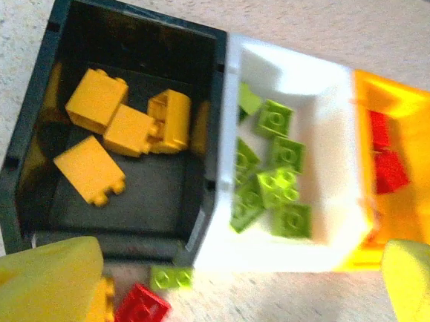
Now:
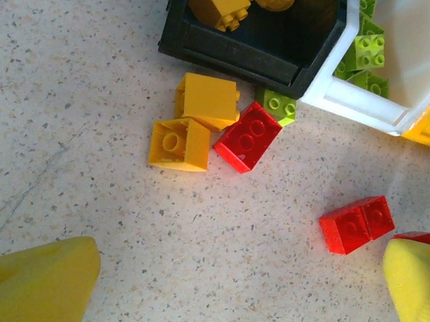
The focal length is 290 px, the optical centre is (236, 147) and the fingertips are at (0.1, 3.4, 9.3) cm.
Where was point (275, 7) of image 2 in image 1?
[168, 152]
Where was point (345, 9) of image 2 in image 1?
[214, 189]
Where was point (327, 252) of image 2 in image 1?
out of view
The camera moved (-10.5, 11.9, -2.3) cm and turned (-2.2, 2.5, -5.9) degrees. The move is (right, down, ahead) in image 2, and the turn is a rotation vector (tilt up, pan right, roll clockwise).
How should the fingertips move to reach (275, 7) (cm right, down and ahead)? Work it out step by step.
Same point in image 1: (168, 152)
Lens distortion: small
Corrected for the turn = (168, 152) rotated by (2.2, -2.5, 5.9) degrees = (155, 133)
Shift in y = 133 - 7 = 126 px
Pixels from centre = 133 - 147 = -14 px
Depth = (focal length * move down - pixels from centre * move ahead) / shift = (290 * 11.9 - (-14) * (-2.3)) / 126 = (3451 - 32.2) / 126 = 3418.8 / 126 = 27.1 cm
Right of the camera = (x - centre x) * depth / focal length = (275 - 236) * 27.1 / 290 = 3.6 cm
Down from the camera = (y - centre y) * depth / focal length = (7 - 147) * 27.1 / 290 = -13.1 cm
From the fingertips = (right, down, depth) - fingertips = (3.6, -13.1, 27.1) - (0.1, 3.4, 9.3) = (3.5, -16.5, 17.8) cm
Would closing now pinch that exact spot? no
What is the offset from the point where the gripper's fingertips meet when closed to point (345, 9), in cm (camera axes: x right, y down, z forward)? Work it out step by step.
Same point in image 1: (214, 189)
Lens distortion: small
Corrected for the turn = (214, 189) rotated by (2.2, -2.5, 5.9) degrees = (198, 175)
Shift in y = 175 - 9 = 166 px
Pixels from centre = 175 - 147 = 28 px
Depth = (focal length * move down - pixels from centre * move ahead) / shift = (290 * 11.9 - 28 * (-2.3)) / 166 = (3451 - (-64.4)) / 166 = 3515.4 / 166 = 21.2 cm
Right of the camera ~ 8.1 cm
Down from the camera ~ -10.2 cm
From the fingertips = (right, down, depth) - fingertips = (8.1, -10.2, 21.2) - (0.1, 3.4, 9.3) = (8.0, -13.6, 11.9) cm
Would closing now pinch that exact spot? no
